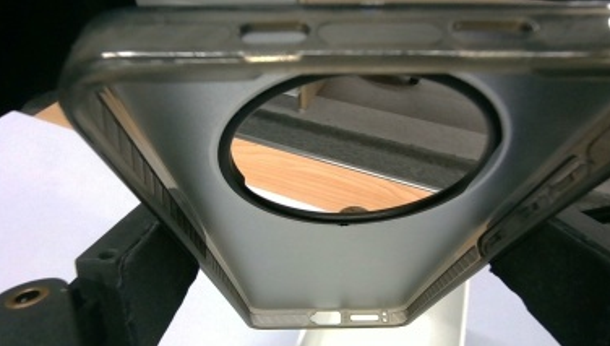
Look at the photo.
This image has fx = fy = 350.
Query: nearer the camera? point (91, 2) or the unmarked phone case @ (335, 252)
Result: the unmarked phone case @ (335, 252)
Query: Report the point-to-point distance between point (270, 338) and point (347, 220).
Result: about 10.5 in
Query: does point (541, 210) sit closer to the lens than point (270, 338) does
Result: yep
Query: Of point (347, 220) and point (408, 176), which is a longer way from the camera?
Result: point (408, 176)
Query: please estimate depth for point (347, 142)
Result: about 59.0 in
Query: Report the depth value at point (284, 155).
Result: about 20.1 in
